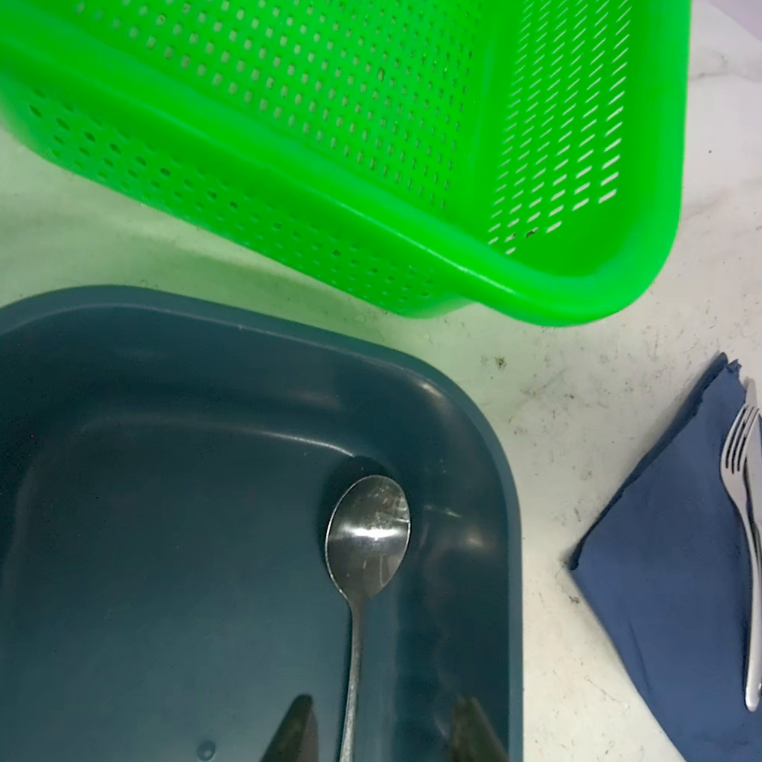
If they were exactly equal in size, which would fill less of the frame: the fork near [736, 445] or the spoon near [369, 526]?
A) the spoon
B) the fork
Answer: B)
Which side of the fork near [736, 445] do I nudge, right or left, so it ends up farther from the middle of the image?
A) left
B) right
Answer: A)
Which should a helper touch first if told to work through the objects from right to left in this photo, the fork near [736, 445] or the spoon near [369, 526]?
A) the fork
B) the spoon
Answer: A)
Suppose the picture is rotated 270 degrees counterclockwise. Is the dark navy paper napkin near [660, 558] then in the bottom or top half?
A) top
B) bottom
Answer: B)
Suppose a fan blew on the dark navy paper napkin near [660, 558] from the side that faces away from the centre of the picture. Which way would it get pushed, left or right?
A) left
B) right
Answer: A)
